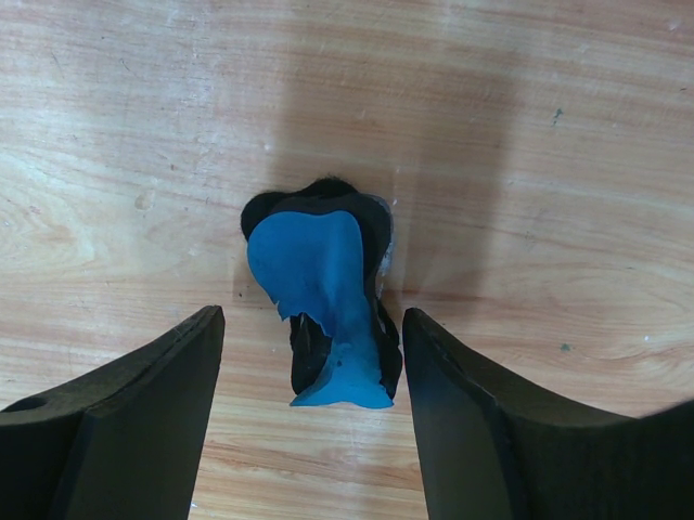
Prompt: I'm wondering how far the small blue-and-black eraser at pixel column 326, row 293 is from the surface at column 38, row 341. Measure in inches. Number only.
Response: 5.1

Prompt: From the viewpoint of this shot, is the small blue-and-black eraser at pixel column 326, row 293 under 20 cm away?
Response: yes

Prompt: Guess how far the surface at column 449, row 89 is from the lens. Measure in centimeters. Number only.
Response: 11.9

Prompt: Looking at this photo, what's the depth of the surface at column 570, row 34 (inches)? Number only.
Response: 4.3

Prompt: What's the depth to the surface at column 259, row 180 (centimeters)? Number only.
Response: 13.5

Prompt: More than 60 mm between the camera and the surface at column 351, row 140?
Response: yes

